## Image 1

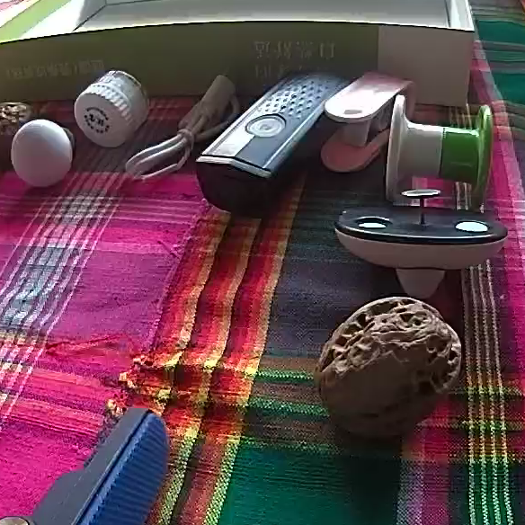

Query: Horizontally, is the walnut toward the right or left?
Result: right
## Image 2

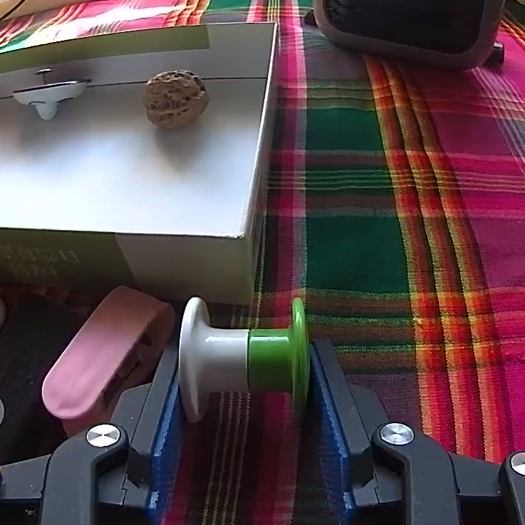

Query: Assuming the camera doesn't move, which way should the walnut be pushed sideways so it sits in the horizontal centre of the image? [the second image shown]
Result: right
